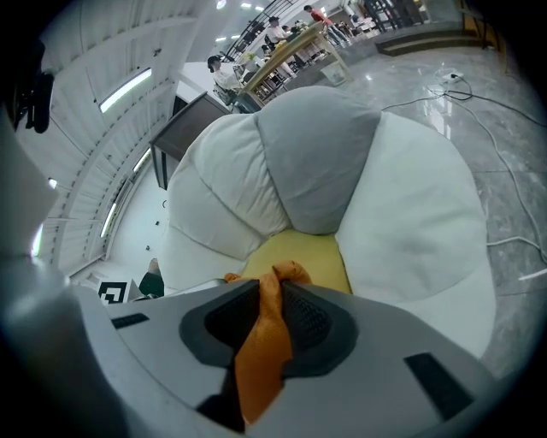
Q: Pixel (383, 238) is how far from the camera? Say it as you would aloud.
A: six inches
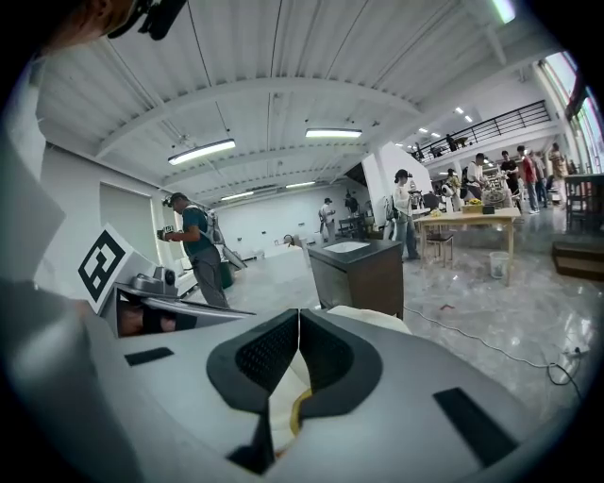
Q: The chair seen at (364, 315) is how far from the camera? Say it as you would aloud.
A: twenty-three inches
